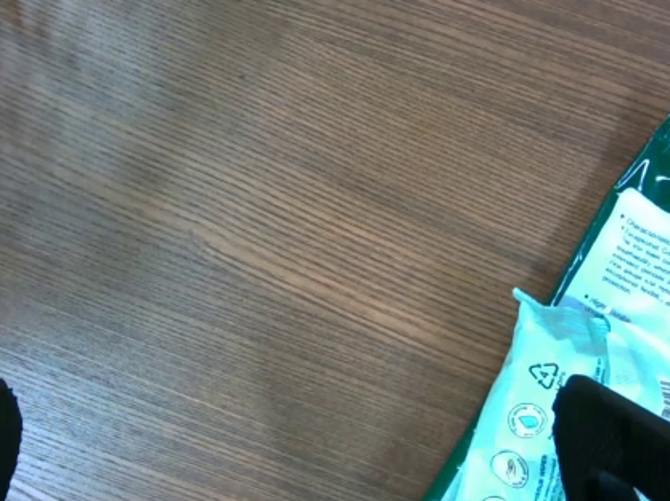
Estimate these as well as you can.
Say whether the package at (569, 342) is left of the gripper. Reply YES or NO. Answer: NO
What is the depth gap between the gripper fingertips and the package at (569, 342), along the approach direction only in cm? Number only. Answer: 7.4
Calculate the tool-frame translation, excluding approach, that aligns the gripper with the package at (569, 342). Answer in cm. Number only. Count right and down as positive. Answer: [9.8, 4.4]
